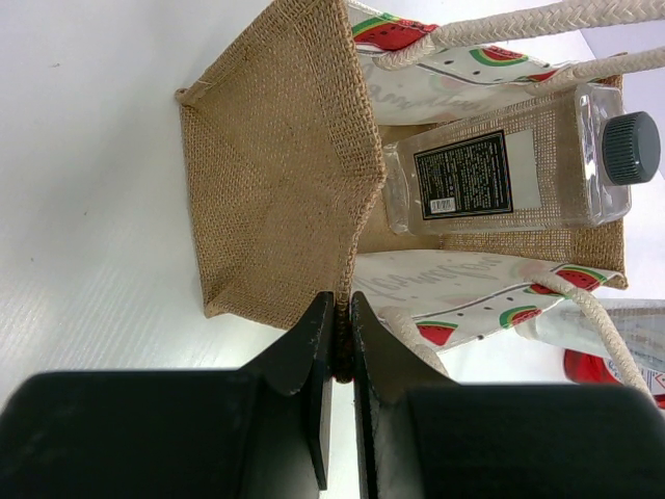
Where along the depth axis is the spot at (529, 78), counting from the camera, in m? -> 0.202
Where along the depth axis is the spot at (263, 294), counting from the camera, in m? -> 0.207
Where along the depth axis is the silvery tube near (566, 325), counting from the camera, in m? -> 0.401
